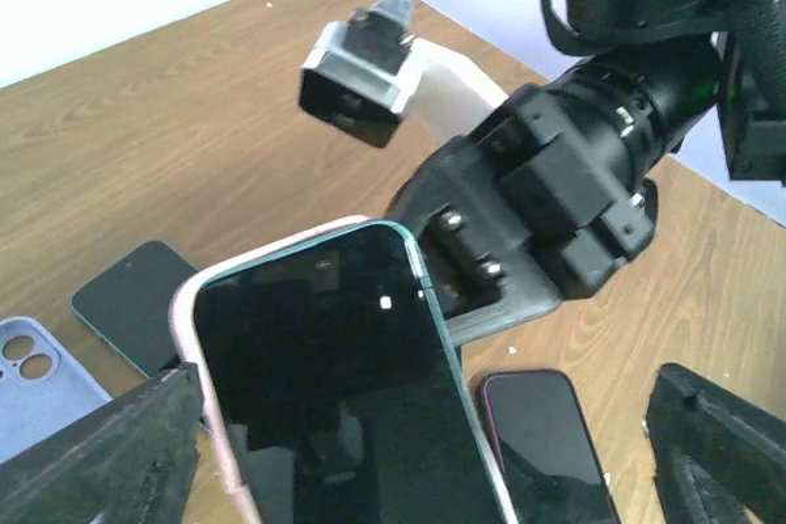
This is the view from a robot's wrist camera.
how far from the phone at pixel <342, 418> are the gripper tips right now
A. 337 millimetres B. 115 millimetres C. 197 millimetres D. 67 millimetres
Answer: D.
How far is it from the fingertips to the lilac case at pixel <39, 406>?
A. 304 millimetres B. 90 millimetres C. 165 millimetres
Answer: A.
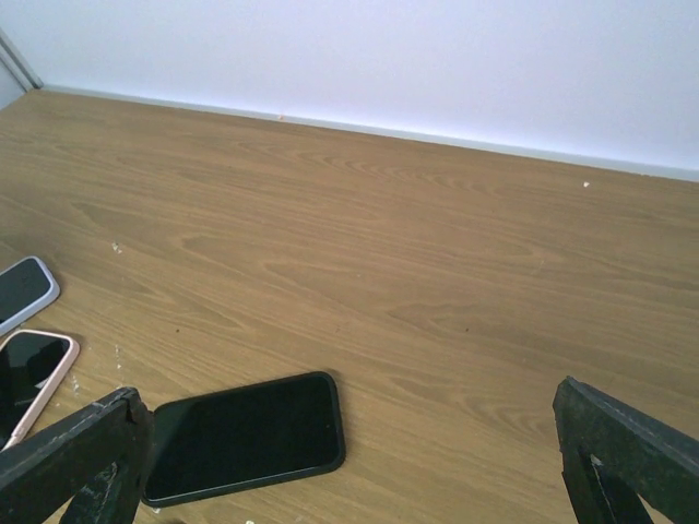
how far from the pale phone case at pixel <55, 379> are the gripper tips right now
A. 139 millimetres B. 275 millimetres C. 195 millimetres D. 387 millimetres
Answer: D.
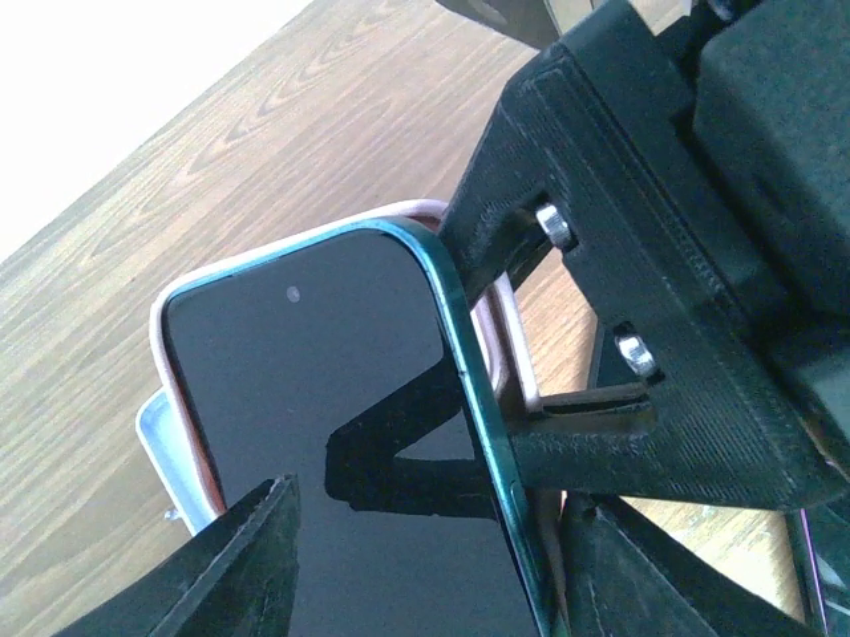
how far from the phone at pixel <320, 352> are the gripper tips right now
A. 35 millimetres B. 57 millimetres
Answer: A.
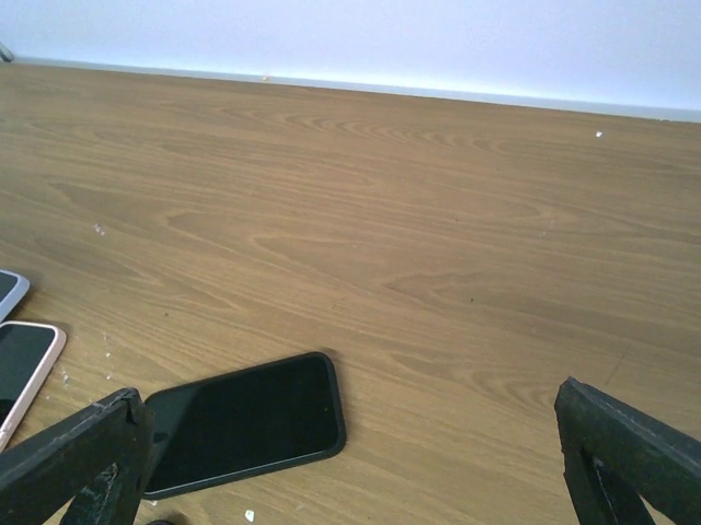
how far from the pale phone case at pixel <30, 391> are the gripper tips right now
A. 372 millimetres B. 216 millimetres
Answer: A.
